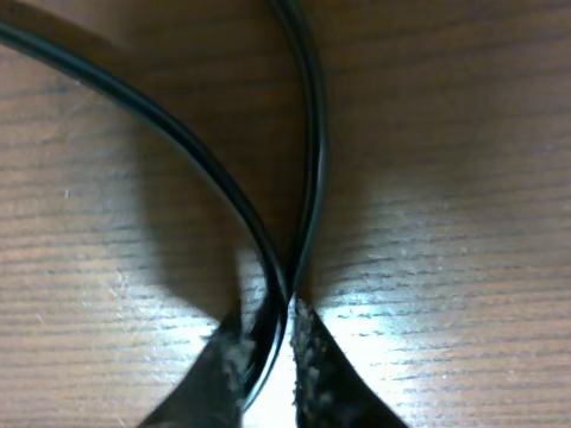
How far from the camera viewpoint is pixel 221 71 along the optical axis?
74 mm

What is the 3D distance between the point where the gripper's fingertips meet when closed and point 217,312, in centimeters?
1.5

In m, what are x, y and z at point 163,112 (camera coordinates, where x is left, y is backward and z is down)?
(0.025, -0.076, -0.021)

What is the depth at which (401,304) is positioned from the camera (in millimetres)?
96

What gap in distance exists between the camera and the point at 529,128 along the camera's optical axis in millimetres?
79

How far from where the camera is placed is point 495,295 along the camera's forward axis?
94 millimetres

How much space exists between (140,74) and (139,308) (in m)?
0.057

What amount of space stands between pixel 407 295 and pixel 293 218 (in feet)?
0.112

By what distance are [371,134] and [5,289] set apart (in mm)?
98

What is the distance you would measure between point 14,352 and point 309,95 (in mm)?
105

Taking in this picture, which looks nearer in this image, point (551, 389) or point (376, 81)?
point (376, 81)

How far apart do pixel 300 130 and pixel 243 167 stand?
14 millimetres

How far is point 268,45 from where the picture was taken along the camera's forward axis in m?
0.072

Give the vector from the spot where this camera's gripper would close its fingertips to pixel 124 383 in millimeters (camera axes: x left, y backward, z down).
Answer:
(40, -12, 14)

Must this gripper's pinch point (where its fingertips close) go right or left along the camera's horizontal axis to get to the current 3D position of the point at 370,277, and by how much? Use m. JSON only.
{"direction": "right", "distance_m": 0.026}

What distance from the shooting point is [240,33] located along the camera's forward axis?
71mm

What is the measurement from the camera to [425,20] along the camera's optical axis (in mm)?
71

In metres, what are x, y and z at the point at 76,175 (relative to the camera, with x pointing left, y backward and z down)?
(0.046, -0.082, -0.009)

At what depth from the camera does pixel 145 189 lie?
0.274 ft

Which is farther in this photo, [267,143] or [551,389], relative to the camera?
[551,389]

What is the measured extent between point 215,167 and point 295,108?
20 mm

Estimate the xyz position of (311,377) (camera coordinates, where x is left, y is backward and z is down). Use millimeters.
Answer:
(-5, -70, 30)

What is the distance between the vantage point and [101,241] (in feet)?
0.291

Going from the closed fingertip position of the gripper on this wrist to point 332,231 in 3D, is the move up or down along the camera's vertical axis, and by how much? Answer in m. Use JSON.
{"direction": "up", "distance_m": 0.031}
